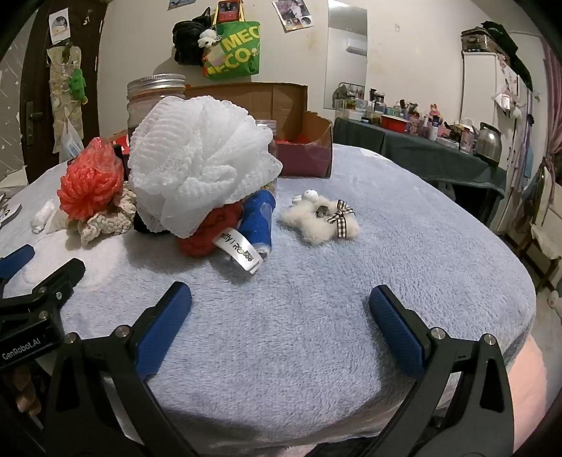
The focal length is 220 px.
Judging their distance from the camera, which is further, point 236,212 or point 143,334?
point 236,212

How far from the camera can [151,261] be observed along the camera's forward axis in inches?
4.90

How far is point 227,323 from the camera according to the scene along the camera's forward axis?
9.3 centimetres

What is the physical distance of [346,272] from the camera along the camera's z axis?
125 millimetres

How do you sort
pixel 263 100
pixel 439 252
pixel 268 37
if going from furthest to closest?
1. pixel 268 37
2. pixel 263 100
3. pixel 439 252

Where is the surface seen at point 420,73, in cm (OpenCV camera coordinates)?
(109.8, -116.7, 110.0)

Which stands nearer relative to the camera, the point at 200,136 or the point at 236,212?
the point at 200,136

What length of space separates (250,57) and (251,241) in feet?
4.11

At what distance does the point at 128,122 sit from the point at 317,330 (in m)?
0.21

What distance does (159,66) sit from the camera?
1.03 meters

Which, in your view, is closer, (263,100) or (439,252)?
(439,252)

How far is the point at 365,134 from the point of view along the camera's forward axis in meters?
0.92

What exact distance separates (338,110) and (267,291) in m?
1.49

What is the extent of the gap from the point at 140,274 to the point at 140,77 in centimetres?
168.8

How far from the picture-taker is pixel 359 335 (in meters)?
0.09

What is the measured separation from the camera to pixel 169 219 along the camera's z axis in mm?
101

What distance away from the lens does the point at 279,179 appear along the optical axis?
261mm

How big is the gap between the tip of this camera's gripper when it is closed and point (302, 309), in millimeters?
29

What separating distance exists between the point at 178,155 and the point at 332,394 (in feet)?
0.40

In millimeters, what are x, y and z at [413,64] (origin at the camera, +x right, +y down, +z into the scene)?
(1025, -1219, 1066)

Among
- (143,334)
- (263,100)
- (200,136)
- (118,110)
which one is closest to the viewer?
(143,334)

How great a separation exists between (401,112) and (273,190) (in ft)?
4.87

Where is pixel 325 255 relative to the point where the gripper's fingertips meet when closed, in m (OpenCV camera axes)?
(0.029, -0.016, 0.010)

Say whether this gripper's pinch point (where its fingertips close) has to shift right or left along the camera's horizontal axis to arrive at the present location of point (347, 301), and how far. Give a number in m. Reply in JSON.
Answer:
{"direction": "right", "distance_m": 0.035}

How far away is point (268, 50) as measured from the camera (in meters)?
1.06

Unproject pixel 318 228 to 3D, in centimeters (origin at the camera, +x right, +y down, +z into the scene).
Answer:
(2.7, 0.3, 14.8)

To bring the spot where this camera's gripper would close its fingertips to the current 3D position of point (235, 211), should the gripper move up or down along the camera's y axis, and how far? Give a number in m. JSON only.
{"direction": "up", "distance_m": 0.045}
